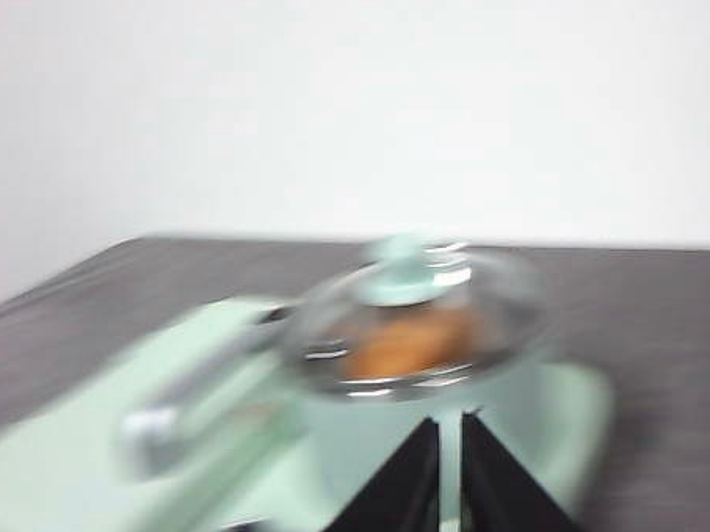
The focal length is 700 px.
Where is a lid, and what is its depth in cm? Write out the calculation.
Pixel: (431, 311)
Edges: (283, 348), (535, 276)
Apparent size = √((535 - 283)² + (348 - 276)²) = 262 px
Actual size ≈ 15.0 cm
Distance = focal length · actual size / apparent size = 700 · 15.0 / 262 = 40.1 cm
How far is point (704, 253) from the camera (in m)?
0.734
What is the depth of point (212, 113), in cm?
95.0
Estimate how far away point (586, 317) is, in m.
0.656
